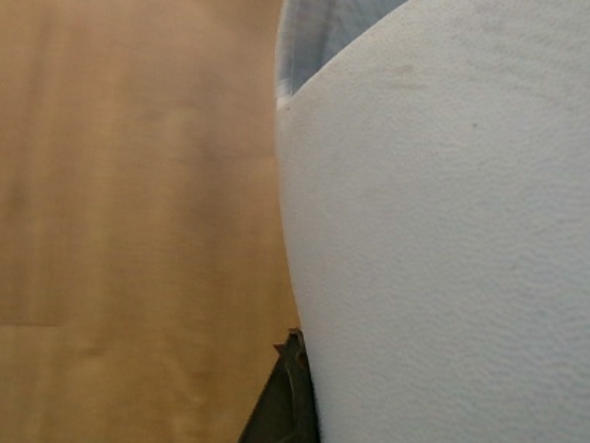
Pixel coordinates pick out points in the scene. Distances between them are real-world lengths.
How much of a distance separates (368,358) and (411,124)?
0.029 meters

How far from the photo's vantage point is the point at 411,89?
68 mm

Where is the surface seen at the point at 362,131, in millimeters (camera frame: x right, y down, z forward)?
(8, -11, 72)

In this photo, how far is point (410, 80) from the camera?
0.224 feet

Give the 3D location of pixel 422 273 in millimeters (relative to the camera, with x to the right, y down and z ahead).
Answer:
(14, 6, 65)

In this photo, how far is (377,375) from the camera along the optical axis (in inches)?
2.77

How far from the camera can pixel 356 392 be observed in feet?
0.243

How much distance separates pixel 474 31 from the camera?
0.066 meters

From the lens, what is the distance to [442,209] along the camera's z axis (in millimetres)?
64

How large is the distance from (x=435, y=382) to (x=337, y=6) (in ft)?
0.198

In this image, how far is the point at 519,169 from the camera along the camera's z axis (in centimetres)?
6.1

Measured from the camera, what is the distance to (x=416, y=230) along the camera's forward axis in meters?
0.065

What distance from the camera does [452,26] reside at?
6.7 centimetres

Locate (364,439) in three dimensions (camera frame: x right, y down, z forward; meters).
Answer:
(0.008, 0.026, 0.068)
